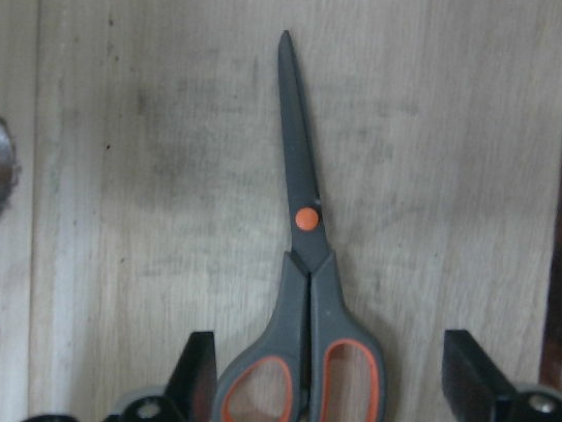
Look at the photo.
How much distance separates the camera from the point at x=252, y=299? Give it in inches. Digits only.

8.3

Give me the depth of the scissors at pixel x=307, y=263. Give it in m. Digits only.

0.203

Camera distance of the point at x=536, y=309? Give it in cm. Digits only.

20.6

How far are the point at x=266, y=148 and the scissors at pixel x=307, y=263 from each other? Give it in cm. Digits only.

5.2

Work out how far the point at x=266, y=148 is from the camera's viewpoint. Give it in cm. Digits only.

20.6

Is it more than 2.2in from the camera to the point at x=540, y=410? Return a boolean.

True

